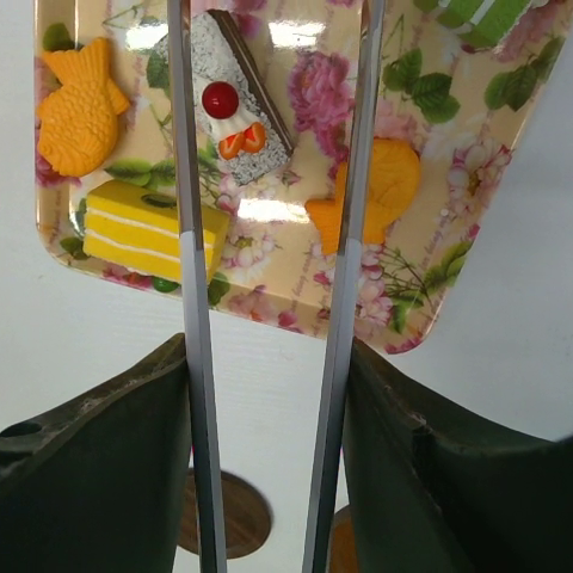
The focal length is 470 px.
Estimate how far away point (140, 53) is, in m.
0.211
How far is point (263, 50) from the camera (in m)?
0.203
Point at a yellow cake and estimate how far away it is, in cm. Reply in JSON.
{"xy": [130, 221], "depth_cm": 22.0}
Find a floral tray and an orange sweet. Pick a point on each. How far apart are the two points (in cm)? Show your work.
Floral tray: pixel (467, 112), depth ≈ 20.5 cm
Orange sweet: pixel (78, 114), depth ≈ 21.1 cm
Difference in the image plane ≈ 17.4 cm
Depth difference = 21.1 − 20.5 = 0.6 cm
Distance = √(difference in the image plane² + depth difference²) = √(17.4² + 0.6²) = 17.4 cm
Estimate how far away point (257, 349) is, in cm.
27.7
